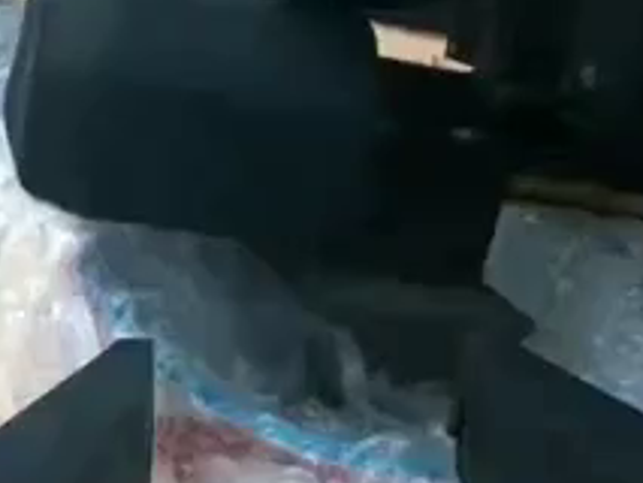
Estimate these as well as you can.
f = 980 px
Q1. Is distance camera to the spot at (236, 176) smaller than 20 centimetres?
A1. Yes.

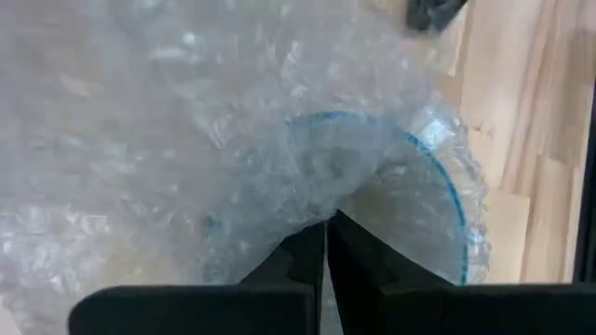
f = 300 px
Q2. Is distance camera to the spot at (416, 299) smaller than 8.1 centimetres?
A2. Yes.

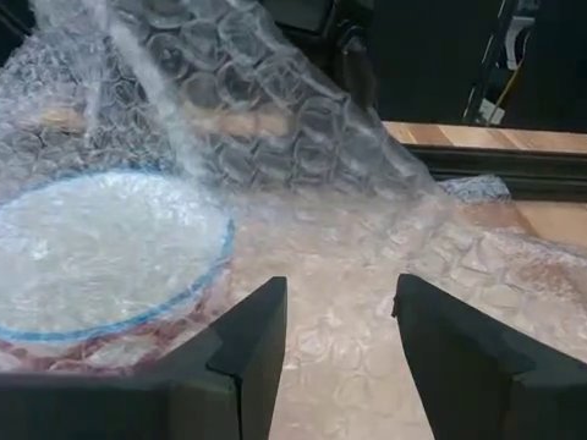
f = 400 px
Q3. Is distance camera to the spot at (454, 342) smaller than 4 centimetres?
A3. No.

